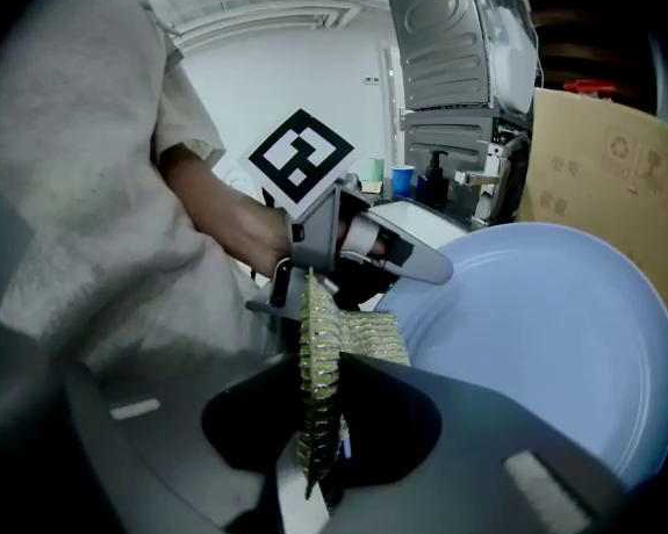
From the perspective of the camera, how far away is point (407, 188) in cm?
50.9

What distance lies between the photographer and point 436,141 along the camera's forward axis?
62.8 centimetres

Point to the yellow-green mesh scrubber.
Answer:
[321,369]

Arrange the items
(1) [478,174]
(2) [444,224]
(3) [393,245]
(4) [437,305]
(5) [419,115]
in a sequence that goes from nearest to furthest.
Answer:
(3) [393,245]
(4) [437,305]
(1) [478,174]
(2) [444,224]
(5) [419,115]

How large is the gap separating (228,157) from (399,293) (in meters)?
2.322

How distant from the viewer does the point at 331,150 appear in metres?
0.095

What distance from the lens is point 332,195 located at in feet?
0.329

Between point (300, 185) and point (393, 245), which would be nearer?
point (300, 185)

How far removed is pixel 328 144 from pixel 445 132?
836 millimetres

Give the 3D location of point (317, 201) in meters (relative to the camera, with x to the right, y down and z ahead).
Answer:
(-0.009, -0.039, 0.099)

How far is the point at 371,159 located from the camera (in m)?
0.565

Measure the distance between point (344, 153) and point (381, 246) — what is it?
0.225ft

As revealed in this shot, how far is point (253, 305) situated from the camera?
0.459 ft

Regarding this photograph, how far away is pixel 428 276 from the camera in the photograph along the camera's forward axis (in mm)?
134

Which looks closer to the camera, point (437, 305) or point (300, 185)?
point (300, 185)

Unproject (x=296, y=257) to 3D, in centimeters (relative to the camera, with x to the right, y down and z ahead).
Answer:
(-2.4, -0.6, 11.2)

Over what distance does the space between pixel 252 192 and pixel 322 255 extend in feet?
7.284

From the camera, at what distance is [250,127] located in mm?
1519
